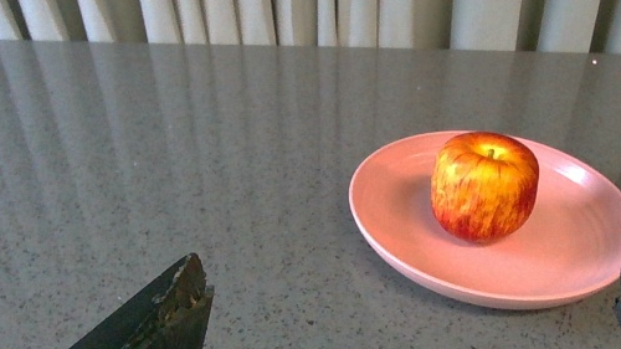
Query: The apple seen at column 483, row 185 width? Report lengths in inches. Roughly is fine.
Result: 3 in.
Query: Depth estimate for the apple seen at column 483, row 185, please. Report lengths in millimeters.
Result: 299 mm.
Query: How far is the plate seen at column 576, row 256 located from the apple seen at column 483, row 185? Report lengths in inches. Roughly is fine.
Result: 3 in.
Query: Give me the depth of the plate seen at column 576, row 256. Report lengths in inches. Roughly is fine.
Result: 13 in.
